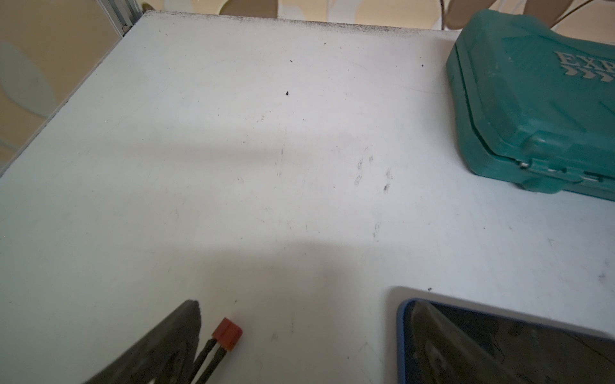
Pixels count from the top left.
How far does the camera sit from point <244, 316>?
=> As far as I can tell, point <244, 316> is 132 millimeters from the camera.
How far does the camera sit from point <148, 313>?
=> As far as I can tell, point <148, 313> is 131 millimeters from the camera.
How far does the camera sit from point <74, 344>?
=> As far as I can tell, point <74, 344> is 122 millimeters from the camera.
How far does the camera sit from point <65, 341>?
=> As far as I can tell, point <65, 341> is 122 millimeters from the camera.
How far does the camera sit from point <178, 200>?
=> As far as I can tell, point <178, 200> is 170 millimeters from the camera.
How far does the camera sit from point <334, 258>?
=> As far as I can tell, point <334, 258> is 151 millimeters from the camera.
Compute the depth of point <370, 60> in camera coordinates.
=> Relative to the camera, point <370, 60> sits at a depth of 278 millimeters.
Please determine how far apart point <148, 313> and point <74, 344> are.
=> As the crow flies, point <148, 313> to point <74, 344> is 38 millimeters.
